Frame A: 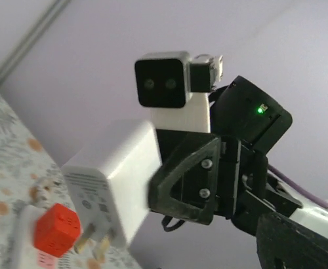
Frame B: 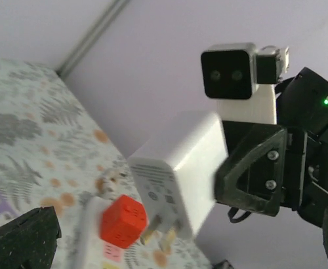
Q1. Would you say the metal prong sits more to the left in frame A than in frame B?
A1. yes

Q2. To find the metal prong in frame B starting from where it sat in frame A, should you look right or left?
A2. right

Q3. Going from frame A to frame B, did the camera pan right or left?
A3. left

